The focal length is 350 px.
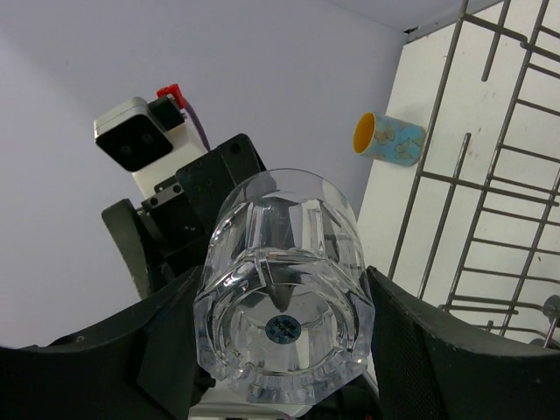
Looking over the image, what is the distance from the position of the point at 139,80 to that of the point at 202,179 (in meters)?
0.596

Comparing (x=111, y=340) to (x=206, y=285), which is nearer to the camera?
(x=111, y=340)

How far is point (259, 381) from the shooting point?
124 millimetres

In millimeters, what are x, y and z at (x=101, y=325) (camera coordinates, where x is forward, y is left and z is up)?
(75, 41, -24)

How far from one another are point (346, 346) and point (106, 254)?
0.790 meters

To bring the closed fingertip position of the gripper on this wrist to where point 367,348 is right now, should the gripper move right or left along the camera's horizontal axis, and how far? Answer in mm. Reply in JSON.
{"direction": "right", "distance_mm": 30}

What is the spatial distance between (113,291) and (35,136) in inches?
14.69

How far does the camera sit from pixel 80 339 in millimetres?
66

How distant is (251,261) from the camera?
114 millimetres

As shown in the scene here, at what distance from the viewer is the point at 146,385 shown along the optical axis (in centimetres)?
7.0

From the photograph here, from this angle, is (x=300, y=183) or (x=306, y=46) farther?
(x=306, y=46)

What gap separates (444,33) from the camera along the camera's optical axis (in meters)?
0.658

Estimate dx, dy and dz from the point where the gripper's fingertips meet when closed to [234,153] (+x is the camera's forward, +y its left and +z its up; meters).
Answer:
(0.079, 0.034, 0.059)

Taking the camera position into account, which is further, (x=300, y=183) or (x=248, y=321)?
(x=300, y=183)

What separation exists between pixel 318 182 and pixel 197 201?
103 millimetres

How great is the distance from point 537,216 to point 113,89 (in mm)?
771

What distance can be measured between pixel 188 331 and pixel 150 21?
30.18 inches

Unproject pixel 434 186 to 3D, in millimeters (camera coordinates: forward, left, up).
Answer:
(612, -263, 51)

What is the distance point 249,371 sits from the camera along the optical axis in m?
0.124

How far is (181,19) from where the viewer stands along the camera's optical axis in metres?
0.700

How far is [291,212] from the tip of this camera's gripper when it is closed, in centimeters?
2.2

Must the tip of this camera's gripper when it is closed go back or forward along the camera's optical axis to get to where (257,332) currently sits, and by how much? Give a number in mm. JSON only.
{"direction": "back", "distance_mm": 28}

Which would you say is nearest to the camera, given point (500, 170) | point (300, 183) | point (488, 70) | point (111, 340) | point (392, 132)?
point (111, 340)

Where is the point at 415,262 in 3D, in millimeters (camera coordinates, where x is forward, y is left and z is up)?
(626, -234, -87)

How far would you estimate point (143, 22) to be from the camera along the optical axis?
0.687 m

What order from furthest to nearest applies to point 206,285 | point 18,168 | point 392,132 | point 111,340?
1. point 18,168
2. point 392,132
3. point 206,285
4. point 111,340

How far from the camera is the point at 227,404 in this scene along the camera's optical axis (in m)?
0.856
